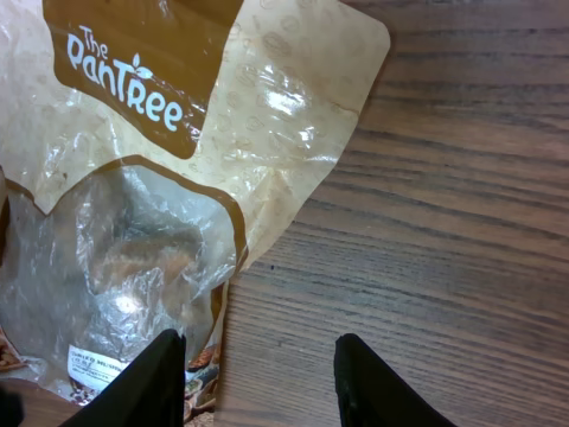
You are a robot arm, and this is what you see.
<question>What is the depth value of the spot at (352, 303)?
[A] 75.9 cm
[B] 16.7 cm
[C] 35.6 cm</question>
<answer>B</answer>
<question>Checking: how far is the spot at (268, 288) from my camera right now?
[A] 12.2 cm
[B] 17.5 cm</question>
<answer>B</answer>
<question>The spot at (145, 368) is how far from the spot at (224, 395)?
[A] 51.2 cm
[B] 15.8 cm
[C] 8.8 cm
[D] 28.5 cm</question>
<answer>B</answer>
<question>What is the range offset of the spot at (224, 395) behind the spot at (409, 24)?
[A] 8.7 cm
[B] 5.0 cm</question>
<answer>A</answer>
